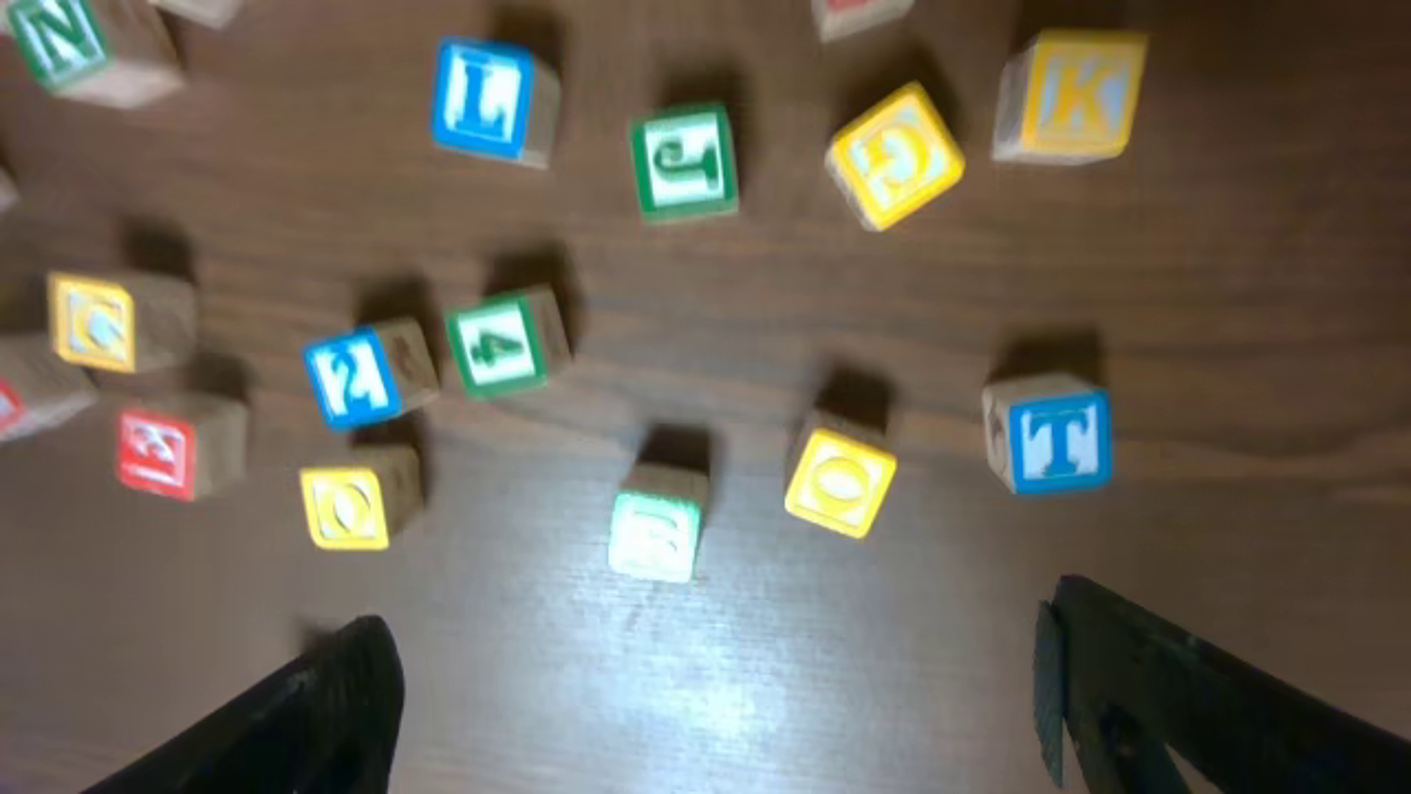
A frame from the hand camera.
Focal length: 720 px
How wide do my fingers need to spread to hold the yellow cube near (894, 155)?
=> Something like 33 mm.
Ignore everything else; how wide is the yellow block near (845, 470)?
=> It's about 30 mm across.
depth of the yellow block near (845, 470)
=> The yellow block near (845, 470) sits about 234 mm away.
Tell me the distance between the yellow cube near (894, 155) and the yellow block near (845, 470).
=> Somewhere around 99 mm.
